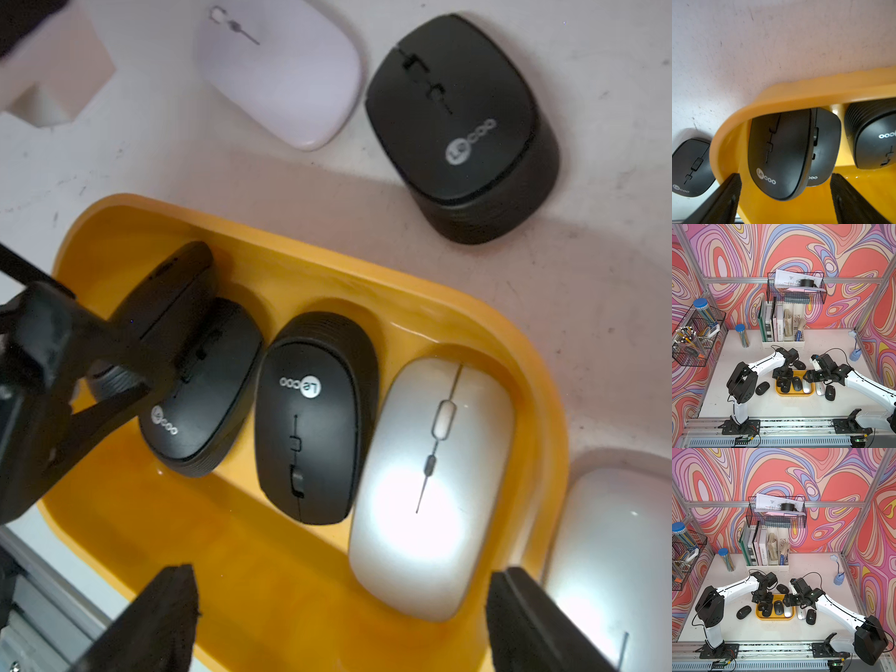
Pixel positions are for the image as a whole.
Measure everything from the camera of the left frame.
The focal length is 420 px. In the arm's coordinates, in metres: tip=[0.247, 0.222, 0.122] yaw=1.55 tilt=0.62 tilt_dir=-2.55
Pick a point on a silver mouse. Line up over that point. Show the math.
Silver mouse: pixel (425, 498)
Spot straight below the gripper: (434, 491)
Error right in the image ≈ -0.004 m
Error up in the image ≈ -0.004 m
Image right, in the arm's axes = (cos(yaw), sin(yaw)) = (cos(1.55), sin(1.55)) = (0.021, 1.000)
Image up, in the arm's axes = (-sin(yaw), cos(yaw)) = (-1.000, 0.021)
Move = error right × image right + error up × image up = -0.004 × (0.021, 1.000) + (-0.004) × (-1.000, 0.021) = (0.004, -0.004) m
Goal = tip + move = (0.247, 0.222) + (0.004, -0.004) = (0.251, 0.218) m
Length of the move = √(0.004² + (-0.004)²) = 0.006 m
Lined up already (within 0.02 m)? 0.006 < 0.02, so yes
